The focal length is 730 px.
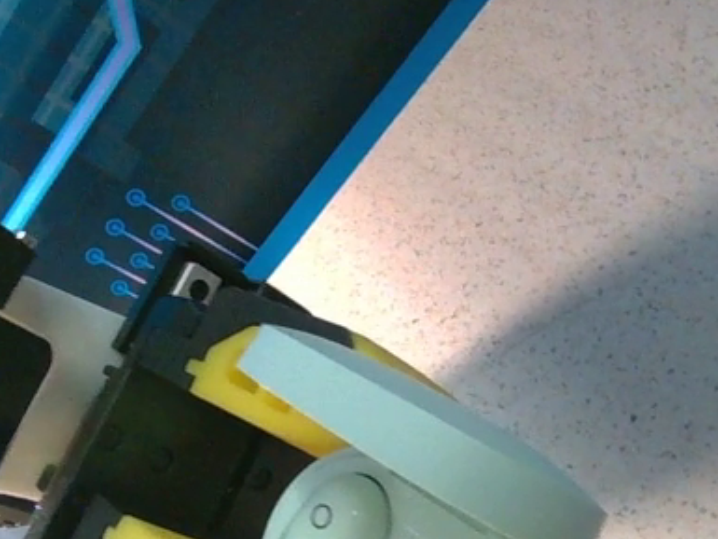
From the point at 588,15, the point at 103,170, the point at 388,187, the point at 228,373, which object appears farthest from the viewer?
the point at 103,170

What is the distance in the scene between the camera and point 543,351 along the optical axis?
1.382ft

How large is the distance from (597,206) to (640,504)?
0.183 m

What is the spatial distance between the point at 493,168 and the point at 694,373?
22.9 centimetres

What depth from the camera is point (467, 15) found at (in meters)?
0.676

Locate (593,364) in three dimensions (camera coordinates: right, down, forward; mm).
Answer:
(125, 51, 392)

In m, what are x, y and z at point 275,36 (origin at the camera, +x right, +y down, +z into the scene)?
(-0.076, -0.209, 0.674)

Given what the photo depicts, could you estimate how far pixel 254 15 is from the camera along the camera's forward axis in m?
0.660

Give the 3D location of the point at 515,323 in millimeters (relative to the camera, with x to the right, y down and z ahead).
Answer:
(95, 33, 447)

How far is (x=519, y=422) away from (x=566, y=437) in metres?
0.032

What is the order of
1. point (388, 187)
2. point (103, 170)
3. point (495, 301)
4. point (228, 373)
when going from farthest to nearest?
point (103, 170) > point (388, 187) > point (495, 301) > point (228, 373)

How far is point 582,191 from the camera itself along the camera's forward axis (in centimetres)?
46.1

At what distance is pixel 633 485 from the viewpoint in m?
0.343

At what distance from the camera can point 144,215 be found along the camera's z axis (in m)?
0.706

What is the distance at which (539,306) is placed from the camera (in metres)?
0.440

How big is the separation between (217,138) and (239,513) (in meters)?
0.546

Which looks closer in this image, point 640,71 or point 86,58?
point 640,71

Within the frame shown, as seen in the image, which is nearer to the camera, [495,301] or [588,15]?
[495,301]

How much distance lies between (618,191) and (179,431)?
1.094ft

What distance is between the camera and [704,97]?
429 mm

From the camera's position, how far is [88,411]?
0.620 ft

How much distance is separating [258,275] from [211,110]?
0.540ft

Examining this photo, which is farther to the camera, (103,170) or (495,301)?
(103,170)
